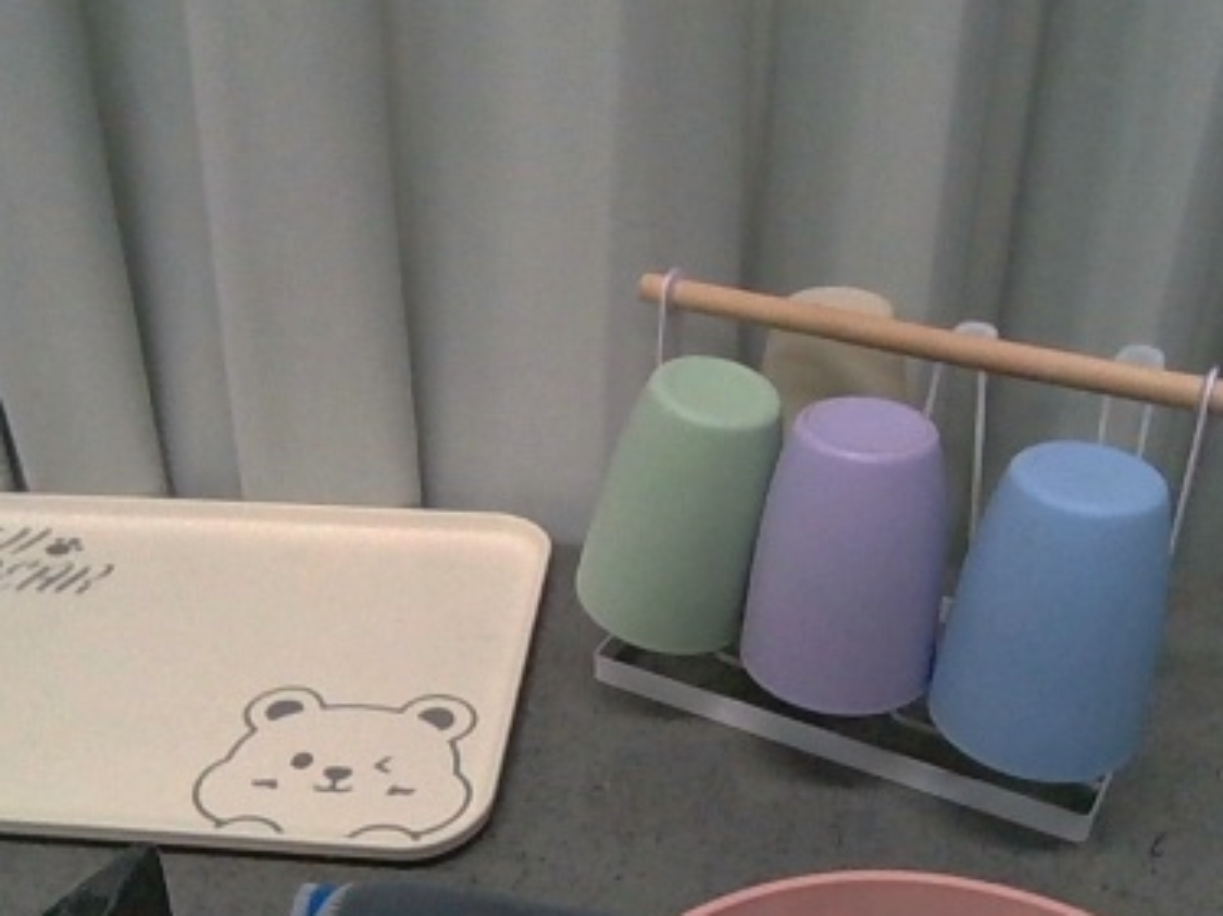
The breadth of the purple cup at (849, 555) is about 0.070 metres.
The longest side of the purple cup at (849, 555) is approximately 0.120 metres.
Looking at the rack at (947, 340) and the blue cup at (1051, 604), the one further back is the rack.
